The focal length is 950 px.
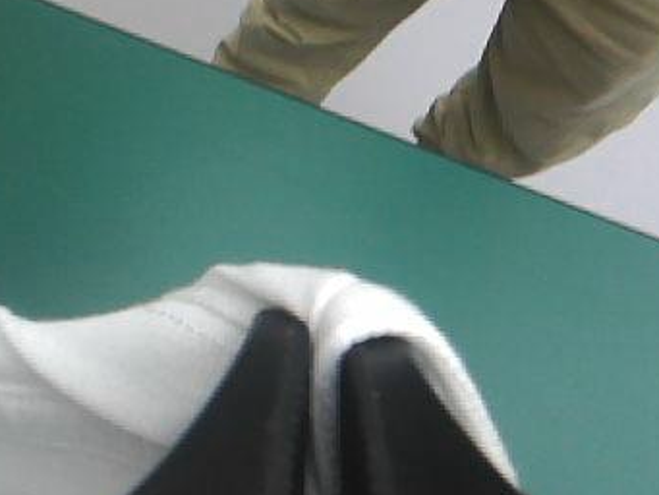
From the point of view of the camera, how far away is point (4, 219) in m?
0.472

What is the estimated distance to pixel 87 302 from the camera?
0.460 metres

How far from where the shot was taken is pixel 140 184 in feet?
1.620

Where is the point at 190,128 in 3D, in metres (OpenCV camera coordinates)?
(-0.076, -0.064, 0.515)

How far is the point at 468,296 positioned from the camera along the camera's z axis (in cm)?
49.7

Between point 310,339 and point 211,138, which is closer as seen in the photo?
point 310,339

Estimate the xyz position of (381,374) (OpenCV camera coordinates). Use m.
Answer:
(0.005, 0.013, 0.102)

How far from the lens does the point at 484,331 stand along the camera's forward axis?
1.604 feet

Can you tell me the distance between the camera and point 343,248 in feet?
1.631

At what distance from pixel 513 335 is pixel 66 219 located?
23.1 cm

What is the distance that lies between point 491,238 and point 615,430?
4.35 inches

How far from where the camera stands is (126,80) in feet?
1.714

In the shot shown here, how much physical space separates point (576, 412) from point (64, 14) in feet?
1.145

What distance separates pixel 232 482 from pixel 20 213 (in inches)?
16.52

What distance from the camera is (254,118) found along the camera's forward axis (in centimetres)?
52.5

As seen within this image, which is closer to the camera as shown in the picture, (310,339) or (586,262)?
(310,339)

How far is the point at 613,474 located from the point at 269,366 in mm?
400

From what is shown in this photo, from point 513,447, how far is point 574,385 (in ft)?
0.154

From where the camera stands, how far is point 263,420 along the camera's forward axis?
0.093 m

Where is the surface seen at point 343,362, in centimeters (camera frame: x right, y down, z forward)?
(0.1, 1.2, 10.7)
